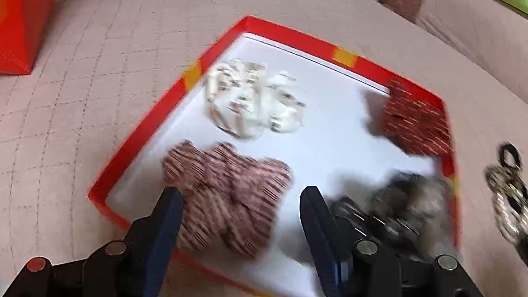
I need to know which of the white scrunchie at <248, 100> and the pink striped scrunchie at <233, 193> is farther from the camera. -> the white scrunchie
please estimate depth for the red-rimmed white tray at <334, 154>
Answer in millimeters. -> about 234 millimeters
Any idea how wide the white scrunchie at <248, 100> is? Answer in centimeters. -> about 6.5 centimeters
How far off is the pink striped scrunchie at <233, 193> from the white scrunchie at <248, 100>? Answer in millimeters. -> about 71 millimeters
